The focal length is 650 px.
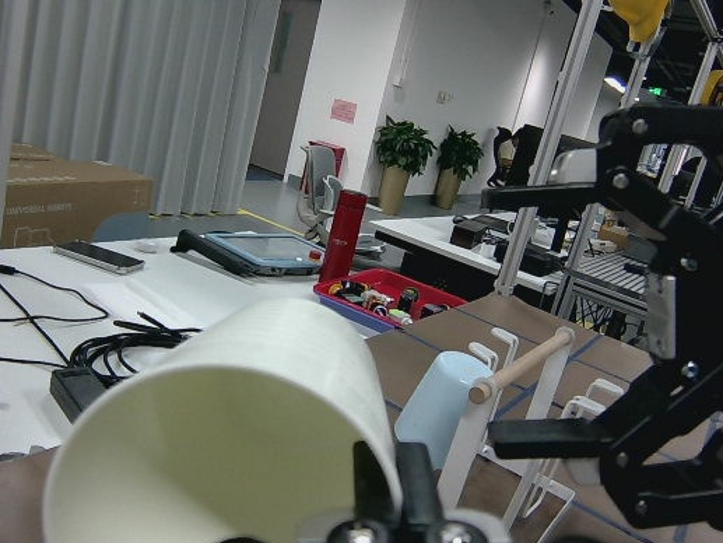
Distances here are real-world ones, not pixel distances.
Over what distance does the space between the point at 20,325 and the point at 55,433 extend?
0.934ft

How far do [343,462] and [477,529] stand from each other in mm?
79

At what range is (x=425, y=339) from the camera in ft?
3.57

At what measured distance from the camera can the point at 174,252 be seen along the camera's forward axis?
56.01 inches

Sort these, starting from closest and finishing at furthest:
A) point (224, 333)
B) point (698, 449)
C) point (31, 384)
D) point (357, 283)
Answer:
point (224, 333) < point (698, 449) < point (31, 384) < point (357, 283)

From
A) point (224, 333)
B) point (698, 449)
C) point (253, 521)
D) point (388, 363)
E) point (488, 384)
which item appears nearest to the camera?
point (224, 333)

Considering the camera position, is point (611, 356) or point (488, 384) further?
point (611, 356)

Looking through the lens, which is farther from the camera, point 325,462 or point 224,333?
point 325,462

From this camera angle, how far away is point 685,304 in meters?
0.22

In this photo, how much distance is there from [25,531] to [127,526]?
0.39 m

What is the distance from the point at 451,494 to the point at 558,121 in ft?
3.19

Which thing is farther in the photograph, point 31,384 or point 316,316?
point 31,384

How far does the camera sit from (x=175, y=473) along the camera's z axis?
0.593ft

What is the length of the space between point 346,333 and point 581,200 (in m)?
0.09

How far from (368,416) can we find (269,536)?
0.208 ft

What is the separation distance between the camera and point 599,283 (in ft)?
6.23

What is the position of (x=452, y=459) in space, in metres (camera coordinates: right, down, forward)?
(0.072, 0.148, 0.519)

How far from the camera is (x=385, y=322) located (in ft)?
4.09

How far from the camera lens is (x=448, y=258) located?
218.4cm

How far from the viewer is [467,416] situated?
507mm

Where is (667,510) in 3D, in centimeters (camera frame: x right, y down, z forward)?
(11.0, 8.6, 23.8)

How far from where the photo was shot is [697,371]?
0.747 ft

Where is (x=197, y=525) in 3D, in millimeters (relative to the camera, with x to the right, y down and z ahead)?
(-44, 69, 178)
